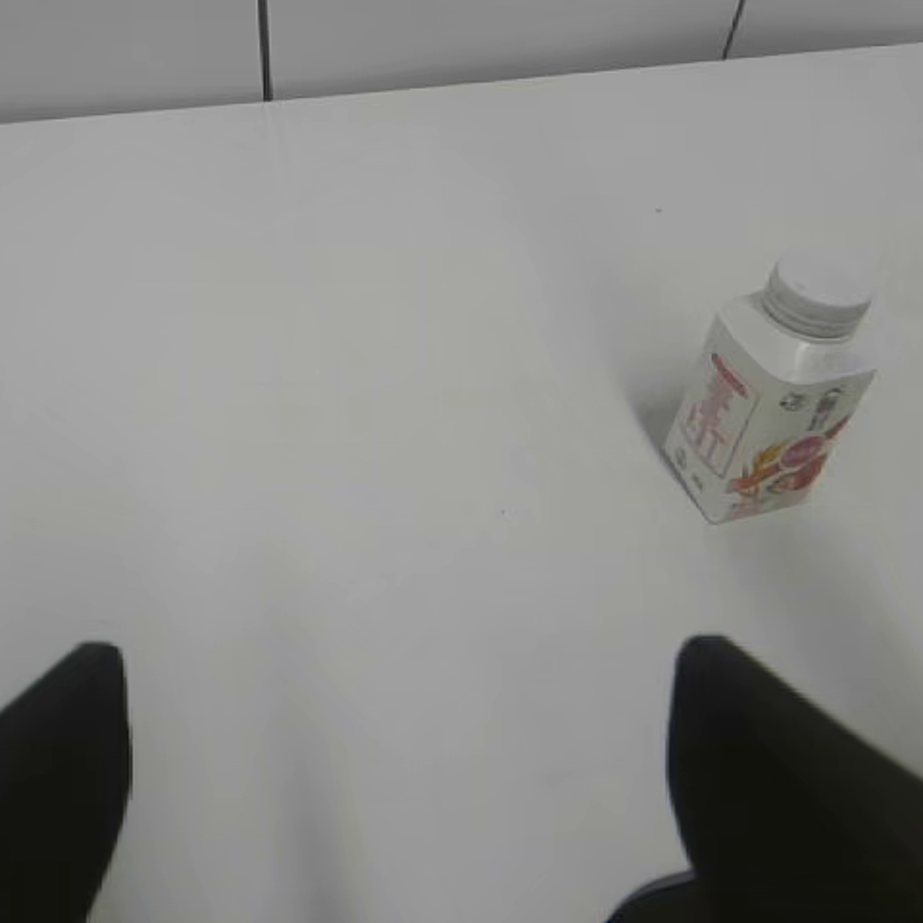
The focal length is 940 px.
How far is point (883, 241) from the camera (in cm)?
52.8
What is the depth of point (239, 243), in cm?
52.3
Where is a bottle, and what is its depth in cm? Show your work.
Pixel: (768, 414)
Endpoints: (703, 514), (839, 266)
Size in pixels = √((839 - 703)² + (514 - 266)²) = 283 px
Actual size ≈ 11.1 cm
Depth = focal length × actual size / size in pixels = 940 × 11.1 / 283 = 36.9 cm
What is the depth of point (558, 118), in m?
0.615
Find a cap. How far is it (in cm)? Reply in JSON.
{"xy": [820, 289], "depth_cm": 34.8}
